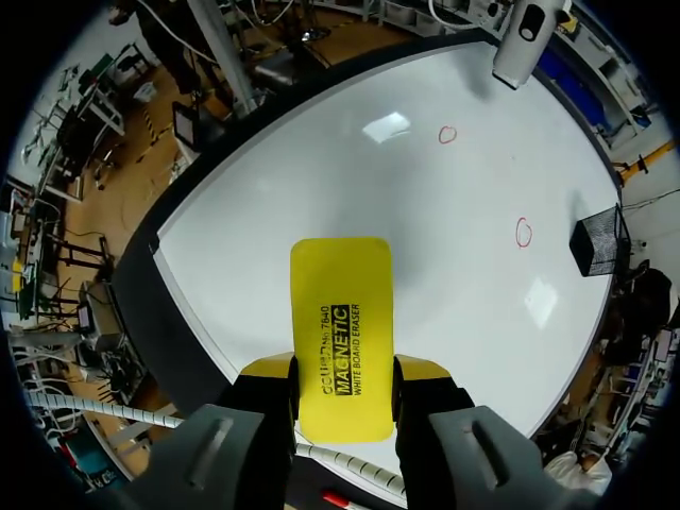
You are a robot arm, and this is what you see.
Q: is the yellow eraser at (x=340, y=320) more distant from the lens than the spot at pixel (x=197, y=155)
A: No
Q: Distance of the spot at pixel (x=522, y=245) from the lens?
A: About 21.0 centimetres
Q: What's the length of the vector from the yellow eraser at (x=340, y=320) to the spot at pixel (x=379, y=317)?
A: About 1.7 centimetres
